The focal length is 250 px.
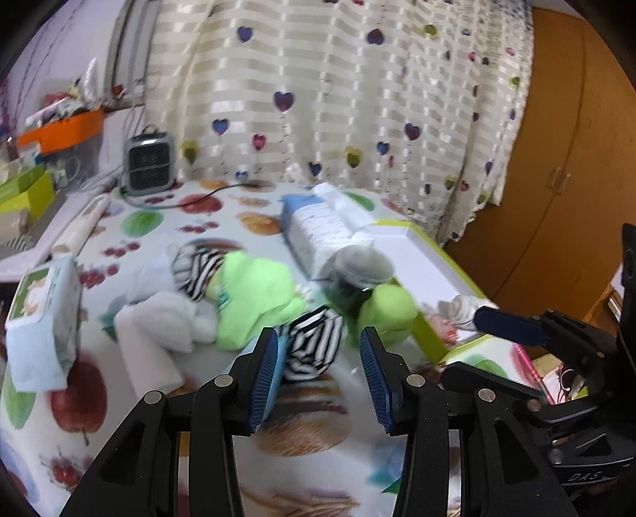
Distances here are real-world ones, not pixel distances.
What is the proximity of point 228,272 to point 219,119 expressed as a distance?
0.50 meters

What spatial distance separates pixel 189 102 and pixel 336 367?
0.67 metres

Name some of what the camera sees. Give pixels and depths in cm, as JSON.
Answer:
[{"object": "green-rimmed white tray", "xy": [417, 258], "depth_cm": 43.0}, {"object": "lime green cloth", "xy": [254, 294], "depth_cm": 23.2}, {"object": "white cloth", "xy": [159, 321], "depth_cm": 17.5}, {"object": "rolled white sock", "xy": [456, 308], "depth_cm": 28.8}, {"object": "small heater", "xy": [149, 162], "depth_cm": 38.1}, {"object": "black-and-white striped sock", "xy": [313, 346], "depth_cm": 20.8}]

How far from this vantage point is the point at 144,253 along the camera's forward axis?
29.0 cm

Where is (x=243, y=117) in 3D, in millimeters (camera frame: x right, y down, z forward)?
(-198, -406, 541)

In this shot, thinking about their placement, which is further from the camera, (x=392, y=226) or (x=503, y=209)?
(x=503, y=209)

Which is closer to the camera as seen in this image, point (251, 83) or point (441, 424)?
point (441, 424)

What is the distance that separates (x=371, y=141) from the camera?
26.99 inches

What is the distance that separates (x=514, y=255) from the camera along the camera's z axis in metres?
0.79

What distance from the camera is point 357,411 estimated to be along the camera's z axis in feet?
0.64

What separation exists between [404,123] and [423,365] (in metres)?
0.79

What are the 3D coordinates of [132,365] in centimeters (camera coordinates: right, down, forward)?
(-16.1, 8.3, 15.7)

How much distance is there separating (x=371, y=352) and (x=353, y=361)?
0.15 meters

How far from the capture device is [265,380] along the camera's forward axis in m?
0.09

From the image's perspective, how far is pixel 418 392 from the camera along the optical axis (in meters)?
0.07

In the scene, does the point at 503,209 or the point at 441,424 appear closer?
the point at 441,424

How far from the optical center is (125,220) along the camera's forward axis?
0.34 m

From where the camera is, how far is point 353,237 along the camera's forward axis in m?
0.30
